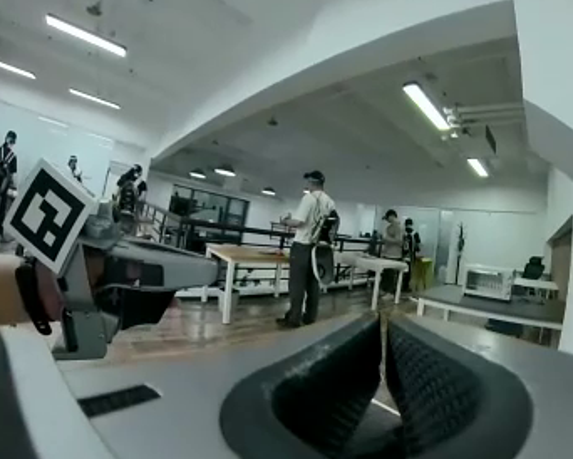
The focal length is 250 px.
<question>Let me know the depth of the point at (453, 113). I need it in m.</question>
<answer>2.461 meters or so.</answer>
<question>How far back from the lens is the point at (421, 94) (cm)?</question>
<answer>Approximately 240.6 centimeters.</answer>
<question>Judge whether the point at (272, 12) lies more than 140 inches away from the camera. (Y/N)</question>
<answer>N</answer>
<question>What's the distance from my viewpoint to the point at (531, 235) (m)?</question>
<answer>Depth: 3.822 meters.</answer>
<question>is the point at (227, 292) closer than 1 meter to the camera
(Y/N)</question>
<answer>N</answer>
